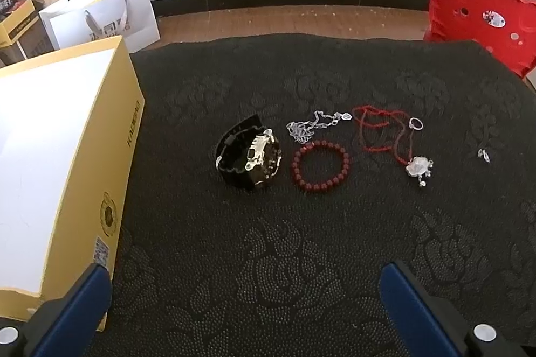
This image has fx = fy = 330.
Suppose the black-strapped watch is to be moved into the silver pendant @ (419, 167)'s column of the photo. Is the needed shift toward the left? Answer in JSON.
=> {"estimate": "no"}
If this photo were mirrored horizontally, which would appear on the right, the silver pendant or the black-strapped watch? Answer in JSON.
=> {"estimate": "the black-strapped watch"}
